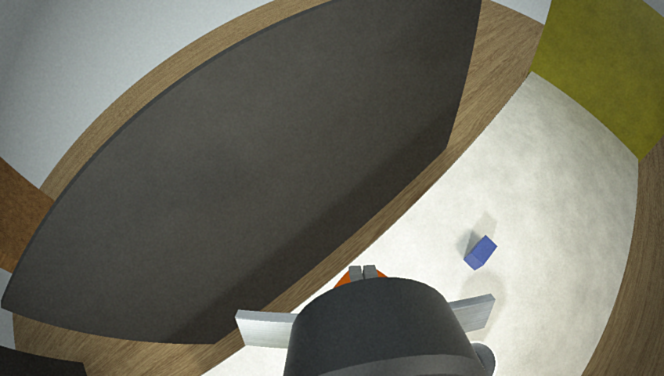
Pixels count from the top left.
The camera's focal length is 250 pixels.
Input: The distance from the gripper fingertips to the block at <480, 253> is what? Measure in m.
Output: 0.311 m
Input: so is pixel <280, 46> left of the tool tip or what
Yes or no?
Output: yes
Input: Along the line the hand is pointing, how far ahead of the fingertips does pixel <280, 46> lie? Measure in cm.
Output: 27.9 cm
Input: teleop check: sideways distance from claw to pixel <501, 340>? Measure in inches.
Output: 10.6 in right
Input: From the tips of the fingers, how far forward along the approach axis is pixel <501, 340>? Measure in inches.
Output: 4.0 in
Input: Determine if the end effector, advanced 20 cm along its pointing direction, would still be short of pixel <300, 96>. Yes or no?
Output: yes
